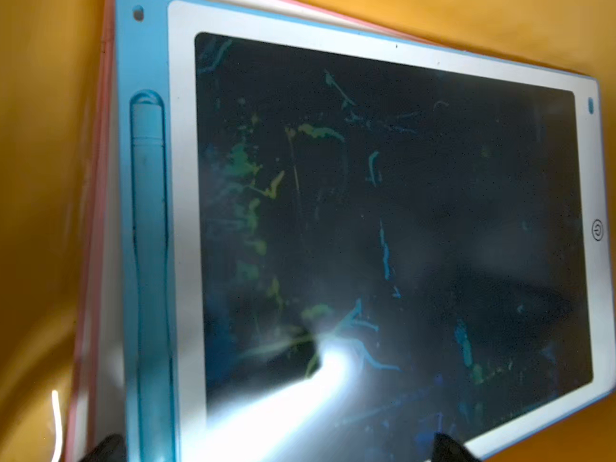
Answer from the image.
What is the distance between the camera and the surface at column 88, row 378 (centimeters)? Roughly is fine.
10
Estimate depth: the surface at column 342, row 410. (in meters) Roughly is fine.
0.14
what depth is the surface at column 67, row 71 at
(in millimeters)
89
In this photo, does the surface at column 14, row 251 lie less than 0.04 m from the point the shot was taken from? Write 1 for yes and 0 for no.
0
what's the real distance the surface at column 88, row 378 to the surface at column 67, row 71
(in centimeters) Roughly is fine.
9
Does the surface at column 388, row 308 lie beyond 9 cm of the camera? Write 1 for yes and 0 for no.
1
